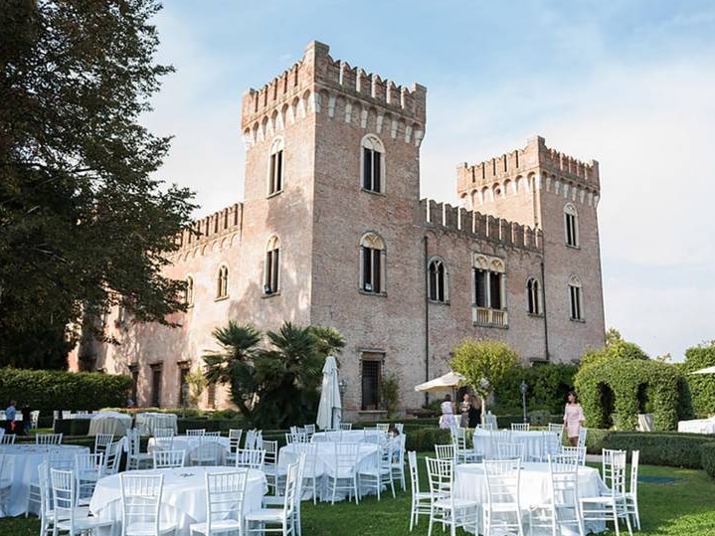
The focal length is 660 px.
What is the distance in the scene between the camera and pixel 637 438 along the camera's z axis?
548 inches

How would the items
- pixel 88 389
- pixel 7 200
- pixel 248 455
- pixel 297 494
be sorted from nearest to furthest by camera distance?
pixel 297 494 → pixel 248 455 → pixel 7 200 → pixel 88 389

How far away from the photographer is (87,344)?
3613 cm

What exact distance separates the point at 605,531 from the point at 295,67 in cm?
1986

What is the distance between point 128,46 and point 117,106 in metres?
1.15

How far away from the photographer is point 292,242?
22528mm

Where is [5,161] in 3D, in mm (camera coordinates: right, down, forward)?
(-5562, -1693, 10793)

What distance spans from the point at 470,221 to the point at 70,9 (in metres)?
19.2

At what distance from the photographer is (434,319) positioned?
82.3 feet

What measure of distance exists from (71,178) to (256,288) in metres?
12.0

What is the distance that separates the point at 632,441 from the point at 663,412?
10.6ft

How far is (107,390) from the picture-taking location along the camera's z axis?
101 ft

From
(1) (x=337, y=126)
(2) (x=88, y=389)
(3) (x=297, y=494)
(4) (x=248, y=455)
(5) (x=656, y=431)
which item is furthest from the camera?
(2) (x=88, y=389)

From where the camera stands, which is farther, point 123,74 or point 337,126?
point 337,126

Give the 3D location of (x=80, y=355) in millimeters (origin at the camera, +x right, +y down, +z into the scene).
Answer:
(-14770, 4661, 36292)

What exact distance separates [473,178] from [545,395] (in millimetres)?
12374

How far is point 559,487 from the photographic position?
7.04 metres

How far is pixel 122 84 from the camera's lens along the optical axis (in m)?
12.8

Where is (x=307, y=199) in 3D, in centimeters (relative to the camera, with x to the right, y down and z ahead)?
(-165, -231, 2217)

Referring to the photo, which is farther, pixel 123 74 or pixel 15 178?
pixel 123 74

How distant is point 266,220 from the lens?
78.9 ft

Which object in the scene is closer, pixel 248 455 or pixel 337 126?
pixel 248 455

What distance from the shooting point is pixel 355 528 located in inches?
311
